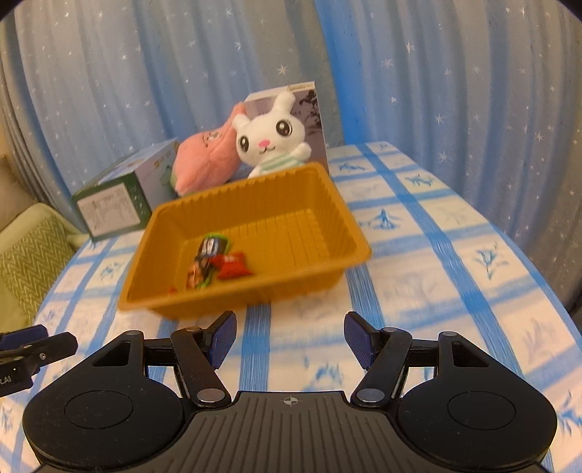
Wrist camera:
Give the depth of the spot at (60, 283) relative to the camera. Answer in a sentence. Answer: The spot at (60, 283) has a depth from the camera of 0.422 meters.
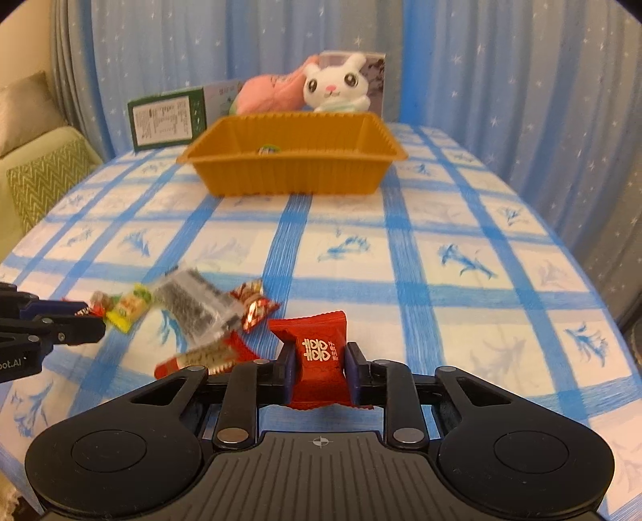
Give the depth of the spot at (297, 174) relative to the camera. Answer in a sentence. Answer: The spot at (297, 174) has a depth from the camera of 0.340 meters.
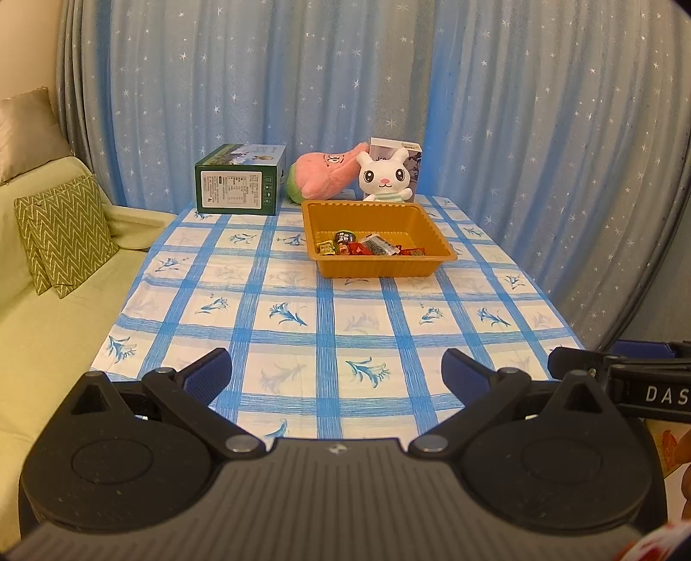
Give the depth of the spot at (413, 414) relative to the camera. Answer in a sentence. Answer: The spot at (413, 414) has a depth from the camera of 0.358 meters.
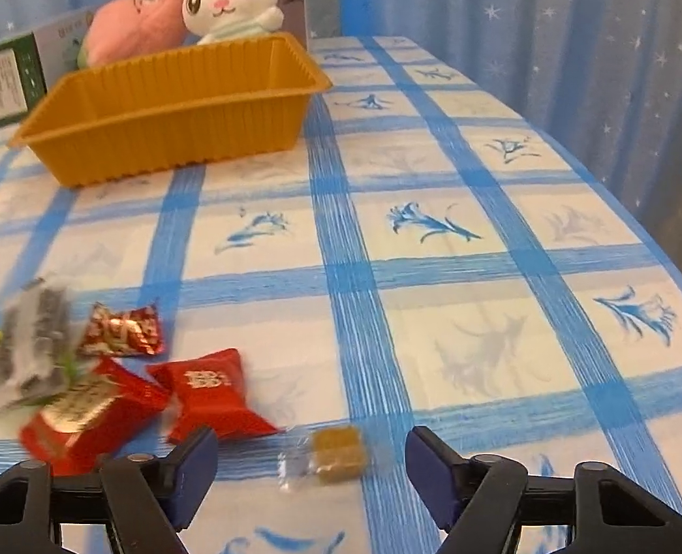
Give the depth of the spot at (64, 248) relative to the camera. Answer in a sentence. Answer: The spot at (64, 248) has a depth from the camera of 0.324 meters.
